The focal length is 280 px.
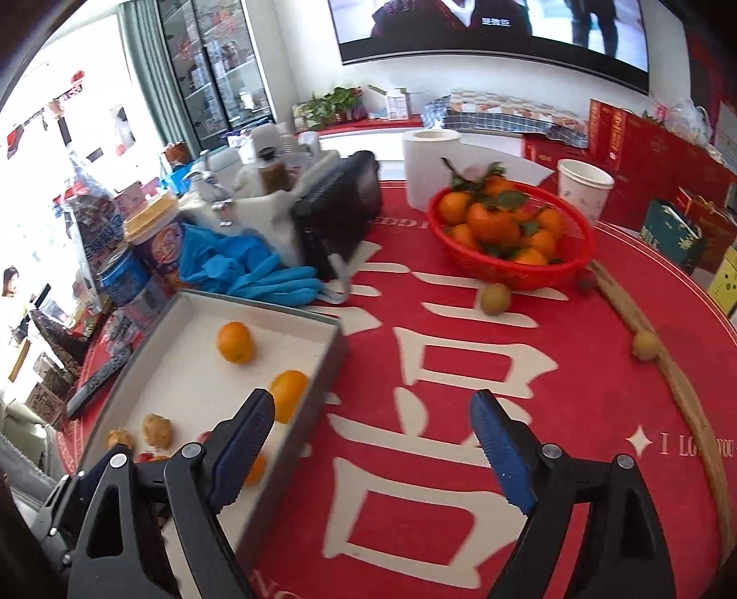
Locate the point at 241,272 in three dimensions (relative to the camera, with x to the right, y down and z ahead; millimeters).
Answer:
(-137, -45, 275)

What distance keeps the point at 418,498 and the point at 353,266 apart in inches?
9.02

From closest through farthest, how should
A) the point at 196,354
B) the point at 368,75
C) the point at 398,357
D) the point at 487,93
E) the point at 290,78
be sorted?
the point at 398,357 < the point at 196,354 < the point at 487,93 < the point at 368,75 < the point at 290,78

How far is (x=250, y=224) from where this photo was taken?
10.06 inches

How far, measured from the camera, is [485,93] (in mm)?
1143

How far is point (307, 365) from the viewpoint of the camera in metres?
0.221

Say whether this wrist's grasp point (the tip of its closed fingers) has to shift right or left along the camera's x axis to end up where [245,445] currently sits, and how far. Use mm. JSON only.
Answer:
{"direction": "left", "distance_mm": 43}

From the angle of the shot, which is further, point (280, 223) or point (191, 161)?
point (191, 161)

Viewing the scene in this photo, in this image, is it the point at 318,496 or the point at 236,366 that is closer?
the point at 318,496

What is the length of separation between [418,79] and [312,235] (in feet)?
5.577

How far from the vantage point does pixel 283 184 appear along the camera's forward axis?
238mm

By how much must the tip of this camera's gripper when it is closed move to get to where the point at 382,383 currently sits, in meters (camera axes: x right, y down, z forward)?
(0.007, 0.013, 0.075)

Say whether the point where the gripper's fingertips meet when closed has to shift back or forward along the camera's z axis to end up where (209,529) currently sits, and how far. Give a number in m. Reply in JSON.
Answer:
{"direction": "back", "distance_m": 0.087}

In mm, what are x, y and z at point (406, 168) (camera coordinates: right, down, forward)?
(46, -189, 332)

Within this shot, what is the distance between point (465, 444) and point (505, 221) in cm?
17.8

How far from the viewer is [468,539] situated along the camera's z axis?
0.399 ft

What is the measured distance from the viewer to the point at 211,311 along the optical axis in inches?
10.73

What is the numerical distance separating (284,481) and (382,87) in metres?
1.947

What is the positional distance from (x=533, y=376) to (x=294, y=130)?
2.106m

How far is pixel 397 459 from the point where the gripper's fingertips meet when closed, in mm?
68

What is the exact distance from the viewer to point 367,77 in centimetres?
132.4

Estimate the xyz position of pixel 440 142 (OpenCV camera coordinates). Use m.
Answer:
(0.080, -0.201, 0.279)

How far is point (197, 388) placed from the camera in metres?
0.220

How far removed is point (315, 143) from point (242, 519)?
14.23 inches

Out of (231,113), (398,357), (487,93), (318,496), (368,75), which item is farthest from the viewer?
(231,113)

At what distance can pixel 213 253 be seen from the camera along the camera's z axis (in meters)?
0.291

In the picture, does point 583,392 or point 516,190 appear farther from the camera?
point 516,190
